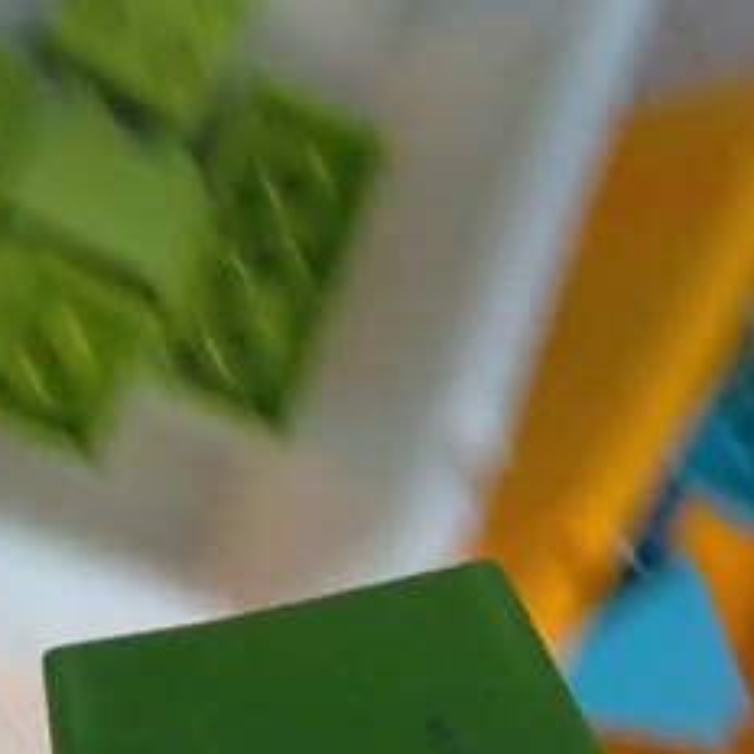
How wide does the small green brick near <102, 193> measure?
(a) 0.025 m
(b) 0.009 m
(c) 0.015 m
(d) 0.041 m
a
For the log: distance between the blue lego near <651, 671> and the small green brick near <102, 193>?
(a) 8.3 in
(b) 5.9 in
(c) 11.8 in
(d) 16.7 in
b
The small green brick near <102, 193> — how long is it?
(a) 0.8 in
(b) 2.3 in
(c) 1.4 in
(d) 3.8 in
c
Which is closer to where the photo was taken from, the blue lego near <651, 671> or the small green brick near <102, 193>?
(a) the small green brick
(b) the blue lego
a
